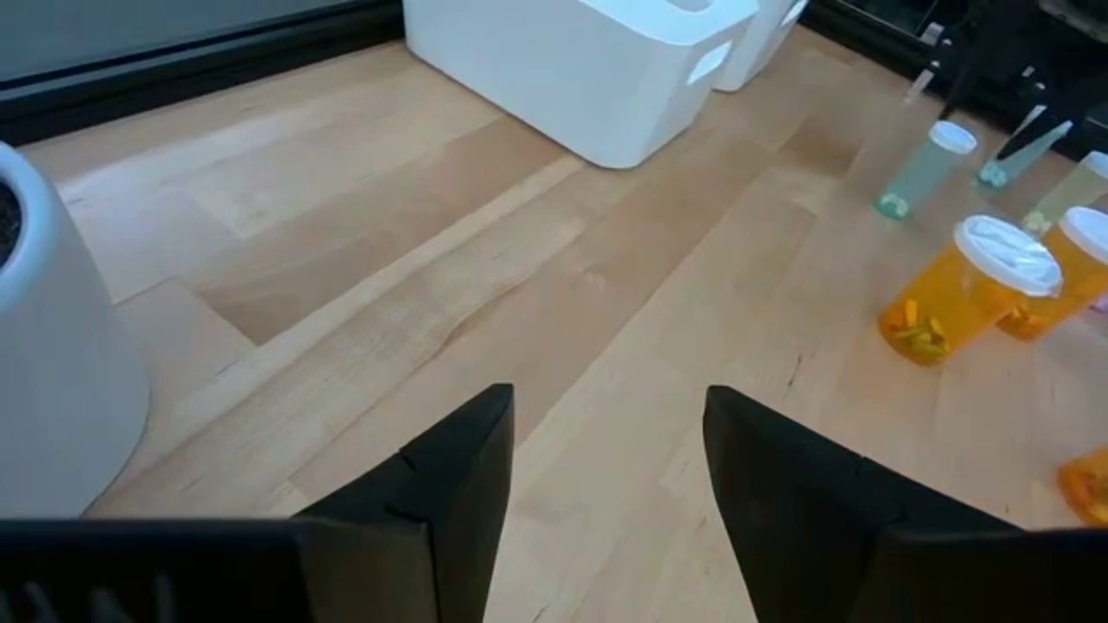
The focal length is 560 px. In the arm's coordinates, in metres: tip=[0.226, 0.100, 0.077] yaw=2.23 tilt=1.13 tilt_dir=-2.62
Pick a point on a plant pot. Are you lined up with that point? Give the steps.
Plant pot: at (75, 388)
Spot straight below the gripper: (515, 567)
Gap right in the picture ≈ -0.117 m
Gap up in the picture ≈ 0.017 m
Picture right, in the arm's axes = (cos(yaw), sin(yaw)) = (cos(2.23), sin(2.23)) = (-0.612, 0.790)
Picture up, in the arm's axes = (-sin(yaw), cos(yaw)) = (-0.790, -0.612)
Move = gap right × picture right + gap up × picture up = -0.117 × (-0.612, 0.790) + 0.017 × (-0.790, -0.612) = (0.058, -0.103) m
Goal = tip + move = (0.226, 0.100) + (0.058, -0.103) = (0.284, -0.003) m
Length of the move = √(0.058² + (-0.103)²) = 0.118 m
Lined up (within 0.02 m)? 0.118 ≥ 0.02, so no
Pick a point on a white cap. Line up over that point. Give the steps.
White cap: at (1010, 256)
Spot straight below the gripper: (515, 567)
Gap right in the picture ≈ 0.198 m
Gap up in the picture ≈ 0.125 m
Picture right, in the arm's axes = (cos(yaw), sin(yaw)) = (cos(2.23), sin(2.23)) = (-0.612, 0.790)
Picture up, in the arm's axes = (-sin(yaw), cos(yaw)) = (-0.790, -0.612)
Move = gap right × picture right + gap up × picture up = 0.198 × (-0.612, 0.790) + 0.125 × (-0.790, -0.612) = (-0.220, 0.080) m
Goal = tip + move = (0.226, 0.100) + (-0.220, 0.080) = (0.006, 0.180) m
Length of the move = √((-0.220)² + 0.080²) = 0.234 m
Lined up to begin with (within 0.02 m)? 0.234 ≥ 0.02, so no
